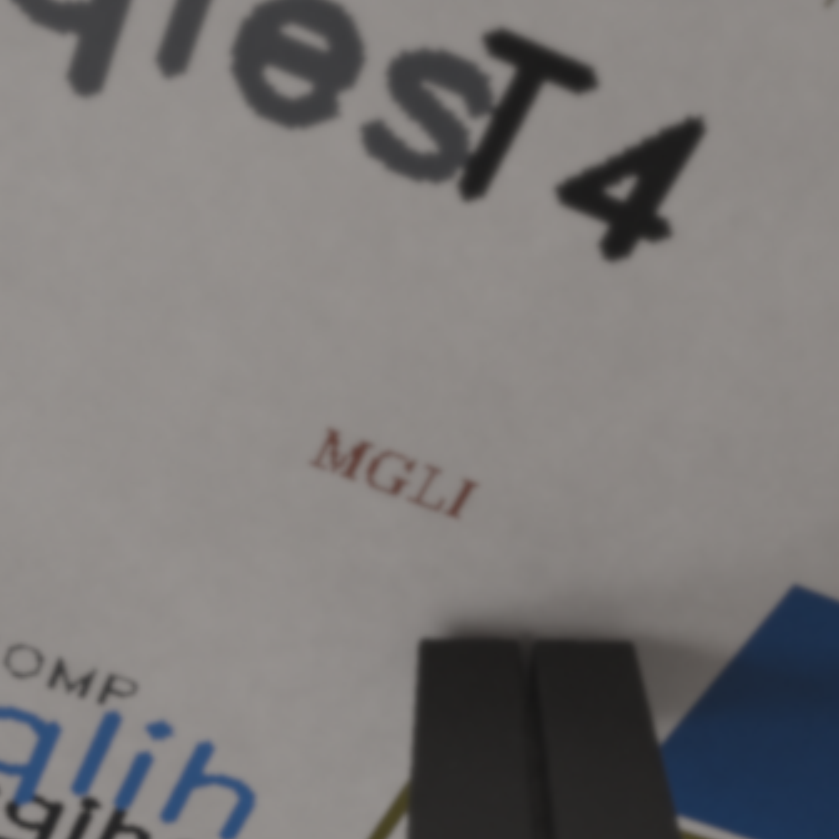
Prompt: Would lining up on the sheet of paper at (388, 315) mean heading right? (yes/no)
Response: No

